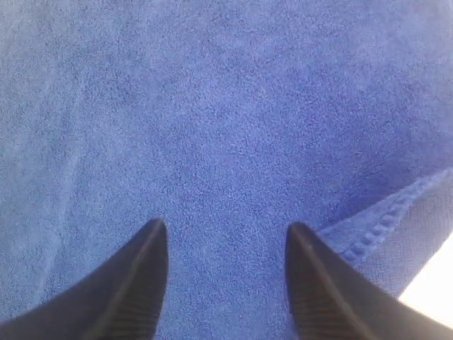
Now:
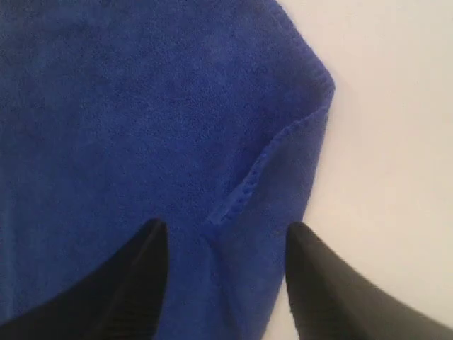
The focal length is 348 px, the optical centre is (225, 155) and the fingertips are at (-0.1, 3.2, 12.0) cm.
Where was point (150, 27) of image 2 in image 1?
[290, 0]
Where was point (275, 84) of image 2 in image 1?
[434, 107]
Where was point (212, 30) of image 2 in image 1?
[369, 21]
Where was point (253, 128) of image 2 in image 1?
[387, 152]
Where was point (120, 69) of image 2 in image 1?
[239, 42]
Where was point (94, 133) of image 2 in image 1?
[190, 105]
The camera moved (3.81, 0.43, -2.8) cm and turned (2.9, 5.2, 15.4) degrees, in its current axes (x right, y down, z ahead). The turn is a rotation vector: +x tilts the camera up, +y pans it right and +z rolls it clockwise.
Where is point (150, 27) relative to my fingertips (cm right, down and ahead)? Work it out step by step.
Match in image 1: (290, 0)
Lens distortion: small
Without the rotation = (290, 0) rotated by (-2.9, -5.2, -15.4) degrees = (217, 14)
Parallax in x = 217 − 150 = 67 px
Pixels from centre = 217 − 225 = -8 px
Depth = (focal length × move right − pixels from centre × move ahead) / parallax = (348 × 3.81 − (-8) × (-2.8)) / 67 = (1325.88 − 22.4) / 67 = 1303.48 / 67 = 19.5 cm
Right of the camera = (x − centre x) × depth / focal length = (150 − 225) × 19.5 / 348 = -4.2 cm
Down from the camera = (y − centre y) × depth / focal length = (27 − 155) × 19.5 / 348 = -7.2 cm
Offset = (right, down, depth) − fingertips = (-4.2, -7.2, 19.5) − (-0.1, 3.2, 12.0) = (-4.1, -10.4, 7.5) cm
Between the fingers? no
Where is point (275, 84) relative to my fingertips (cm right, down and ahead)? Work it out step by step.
Match in image 1: (434, 107)
Lens distortion: small
Without the rotation = (434, 107) rotated by (-2.9, -5.2, -15.4) degrees = (375, 80)
Parallax in x = 375 − 275 = 100 px
Pixels from centre = 375 − 225 = 150 px
Depth = (focal length × move right − pixels from centre × move ahead) / parallax = (348 × 3.81 − 150 × (-2.8)) / 100 = (1325.88 − (-420)) / 100 = 1745.88 / 100 = 17.5 cm
Right of the camera = (x − centre x) × depth / focal length = (275 − 225) × 17.5 / 348 = 2.5 cm
Down from the camera = (y − centre y) × depth / focal length = (84 − 155) × 17.5 / 348 = -3.6 cm
Offset = (right, down, depth) − fingertips = (2.5, -3.6, 17.5) − (-0.1, 3.2, 12.0) = (2.6, -6.8, 5.5) cm
Between the fingers? no
